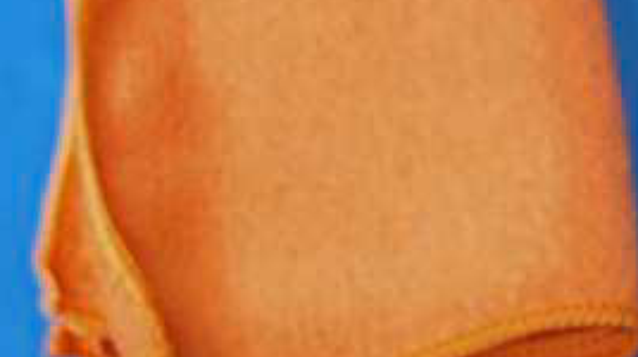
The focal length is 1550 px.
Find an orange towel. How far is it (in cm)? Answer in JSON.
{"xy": [339, 174], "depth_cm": 38.8}
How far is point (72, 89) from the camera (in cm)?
39.3
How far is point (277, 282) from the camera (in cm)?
37.2
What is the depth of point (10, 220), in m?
0.40
